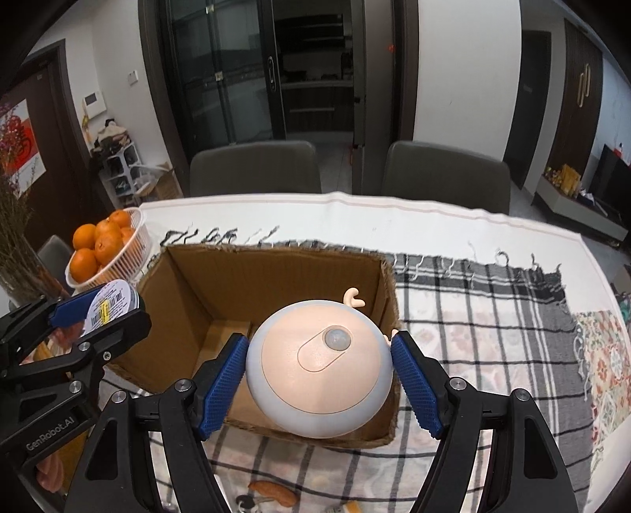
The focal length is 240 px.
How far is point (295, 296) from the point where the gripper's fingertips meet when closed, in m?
0.13

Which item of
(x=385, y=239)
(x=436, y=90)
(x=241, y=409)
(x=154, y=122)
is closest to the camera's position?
(x=241, y=409)

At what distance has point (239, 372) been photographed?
0.10 meters

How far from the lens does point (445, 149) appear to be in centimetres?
49.9

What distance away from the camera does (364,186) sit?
5.357 ft

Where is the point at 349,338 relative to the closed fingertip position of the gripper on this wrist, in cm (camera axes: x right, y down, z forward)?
(1.2, -0.8, -2.8)

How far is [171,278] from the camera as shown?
235mm

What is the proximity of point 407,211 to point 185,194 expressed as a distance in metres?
1.70

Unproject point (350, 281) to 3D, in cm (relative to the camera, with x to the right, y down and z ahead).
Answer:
(2.8, 0.8, 22.2)

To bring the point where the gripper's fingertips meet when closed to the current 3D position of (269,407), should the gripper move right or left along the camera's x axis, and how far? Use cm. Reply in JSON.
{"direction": "left", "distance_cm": 2.2}

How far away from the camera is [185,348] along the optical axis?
26.0 cm

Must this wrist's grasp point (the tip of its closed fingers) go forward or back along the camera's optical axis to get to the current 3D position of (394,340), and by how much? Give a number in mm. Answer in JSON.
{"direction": "back", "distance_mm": 22}

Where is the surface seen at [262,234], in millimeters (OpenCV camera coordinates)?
(-110, -71, 460)

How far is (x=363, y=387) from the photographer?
3.58 inches

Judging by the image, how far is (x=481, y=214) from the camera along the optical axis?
47.6 cm

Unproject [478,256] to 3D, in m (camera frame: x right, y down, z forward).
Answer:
(0.304, -0.030, 0.393)

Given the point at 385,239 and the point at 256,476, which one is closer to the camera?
the point at 256,476

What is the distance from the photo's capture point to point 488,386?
239 mm

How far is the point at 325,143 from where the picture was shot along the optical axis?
272.3 cm

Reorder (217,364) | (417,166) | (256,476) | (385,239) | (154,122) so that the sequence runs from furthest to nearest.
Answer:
(154,122)
(417,166)
(385,239)
(256,476)
(217,364)

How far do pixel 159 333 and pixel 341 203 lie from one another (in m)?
0.43

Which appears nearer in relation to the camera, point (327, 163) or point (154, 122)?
point (154, 122)

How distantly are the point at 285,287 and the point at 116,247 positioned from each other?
373 mm

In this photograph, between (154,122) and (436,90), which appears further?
(154,122)

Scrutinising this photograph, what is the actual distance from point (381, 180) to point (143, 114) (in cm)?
176.1

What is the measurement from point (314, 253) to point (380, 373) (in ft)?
0.42

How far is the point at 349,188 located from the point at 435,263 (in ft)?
5.57
